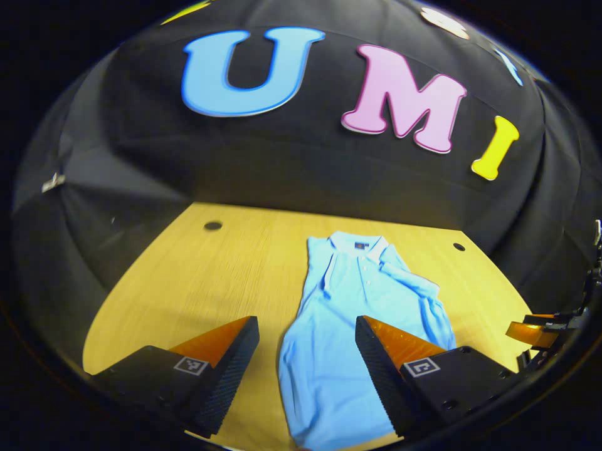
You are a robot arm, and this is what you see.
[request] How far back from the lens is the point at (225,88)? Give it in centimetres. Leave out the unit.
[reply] 33.7
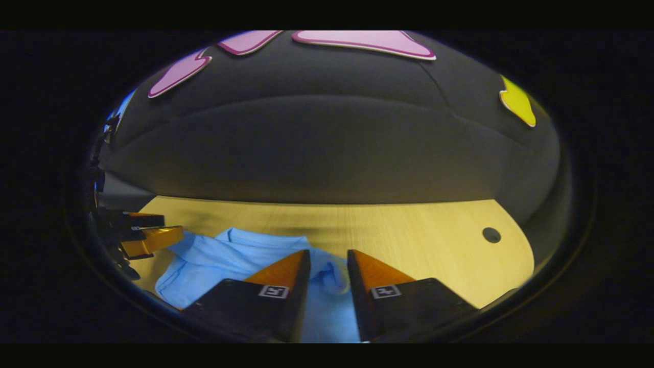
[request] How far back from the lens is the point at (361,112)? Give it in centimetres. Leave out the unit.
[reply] 17.2
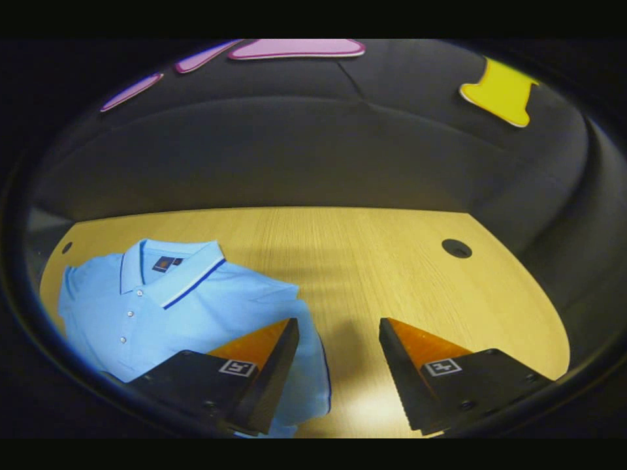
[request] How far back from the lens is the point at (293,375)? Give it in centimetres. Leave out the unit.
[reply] 13.9
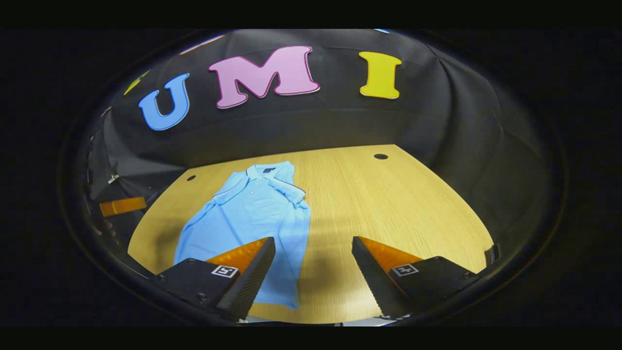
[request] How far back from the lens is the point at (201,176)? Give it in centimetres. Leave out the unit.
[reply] 61.1
